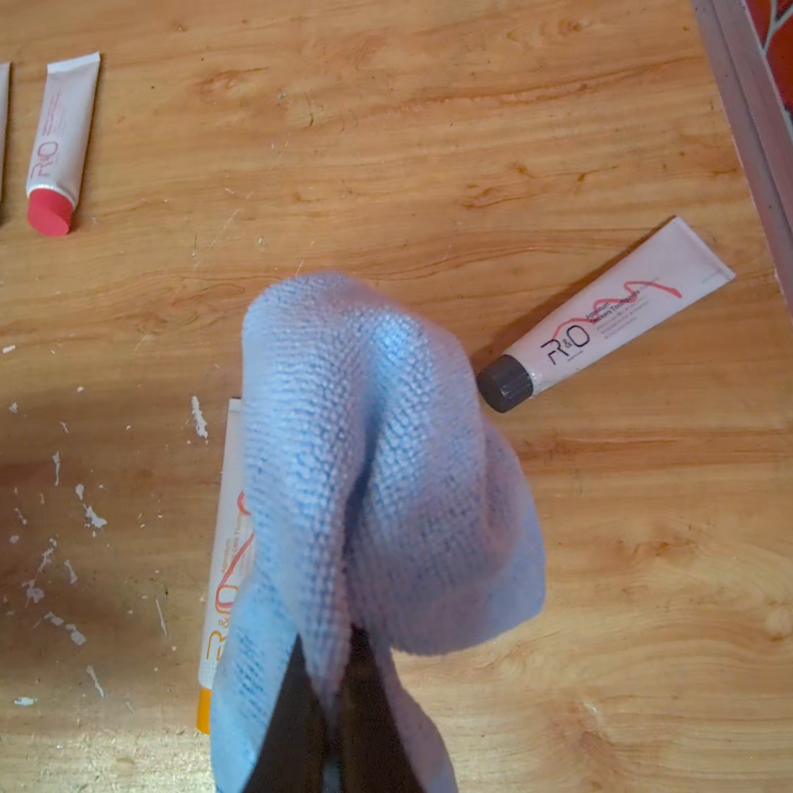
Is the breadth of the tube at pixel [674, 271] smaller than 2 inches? Yes.
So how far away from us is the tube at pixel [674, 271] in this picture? 10.9 inches or so.
